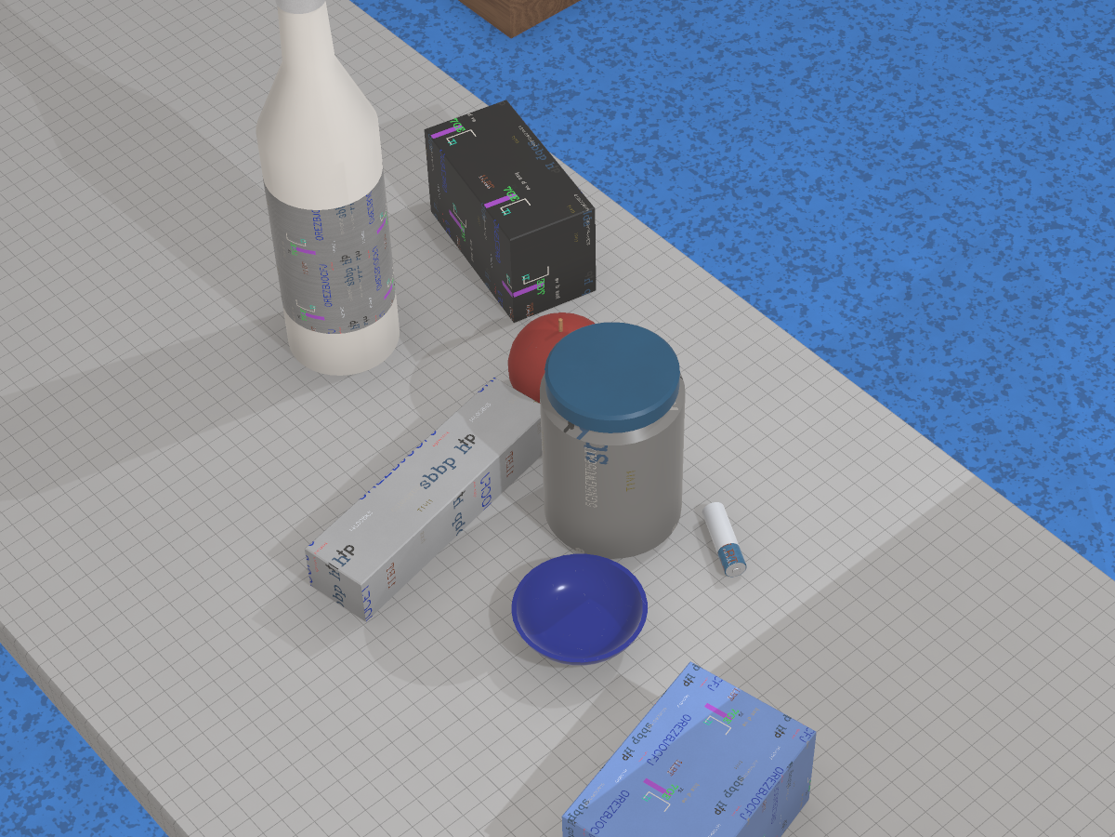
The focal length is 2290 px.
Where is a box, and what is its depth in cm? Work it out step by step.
Location: (426, 499)
Edges: (325, 595), (531, 399)
Size in the image = √((531 - 325)² + (595 - 399)²) = 284 px
True size ≈ 18.5 cm
Depth = focal length · true size / size in the image = 2290 · 18.5 / 284 = 149.2 cm
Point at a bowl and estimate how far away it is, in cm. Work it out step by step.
Location: (579, 609)
Edges: (511, 610), (647, 610)
Size in the image = 647 - 511 = 136 px
True size ≈ 8.1 cm
Depth = focal length · true size / size in the image = 2290 · 8.1 / 136 = 136.4 cm
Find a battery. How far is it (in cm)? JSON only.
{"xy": [724, 539], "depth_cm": 141.2}
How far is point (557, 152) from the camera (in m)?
3.016
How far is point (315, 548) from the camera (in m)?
1.384
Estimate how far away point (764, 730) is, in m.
1.251
